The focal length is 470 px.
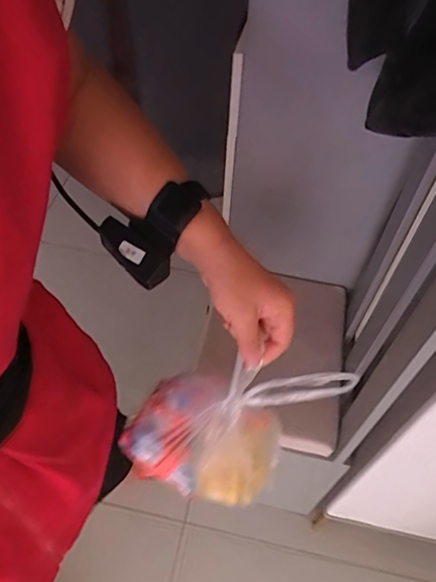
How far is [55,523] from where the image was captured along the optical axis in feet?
1.39

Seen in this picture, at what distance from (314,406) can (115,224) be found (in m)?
0.58

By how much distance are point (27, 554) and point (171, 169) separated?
347mm

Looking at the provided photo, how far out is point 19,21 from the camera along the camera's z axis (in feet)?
0.74

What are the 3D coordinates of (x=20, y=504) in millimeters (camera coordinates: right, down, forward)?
(-158, 171, 382)

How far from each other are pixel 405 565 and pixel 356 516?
24.3cm

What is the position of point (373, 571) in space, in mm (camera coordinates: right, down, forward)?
(378, 679, 1151)

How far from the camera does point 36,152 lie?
250 mm

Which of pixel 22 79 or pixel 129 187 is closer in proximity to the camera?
pixel 22 79

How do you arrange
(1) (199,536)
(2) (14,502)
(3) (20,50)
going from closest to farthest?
(3) (20,50), (2) (14,502), (1) (199,536)

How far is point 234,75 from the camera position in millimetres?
753

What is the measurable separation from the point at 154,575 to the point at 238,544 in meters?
0.23

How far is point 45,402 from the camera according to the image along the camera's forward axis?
14.94 inches

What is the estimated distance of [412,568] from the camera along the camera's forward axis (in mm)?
1142

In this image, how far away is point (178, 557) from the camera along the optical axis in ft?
3.93

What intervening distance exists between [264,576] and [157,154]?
1131mm

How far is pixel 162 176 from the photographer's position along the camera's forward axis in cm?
40.9

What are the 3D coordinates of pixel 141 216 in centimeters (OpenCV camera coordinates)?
(-6.8, -6.6, 42.3)

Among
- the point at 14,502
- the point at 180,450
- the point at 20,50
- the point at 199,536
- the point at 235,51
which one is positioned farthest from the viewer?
the point at 199,536

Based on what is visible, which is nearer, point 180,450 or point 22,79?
point 22,79

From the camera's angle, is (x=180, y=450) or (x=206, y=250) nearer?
(x=206, y=250)

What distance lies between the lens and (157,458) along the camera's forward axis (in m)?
0.67

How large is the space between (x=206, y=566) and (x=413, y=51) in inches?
46.68
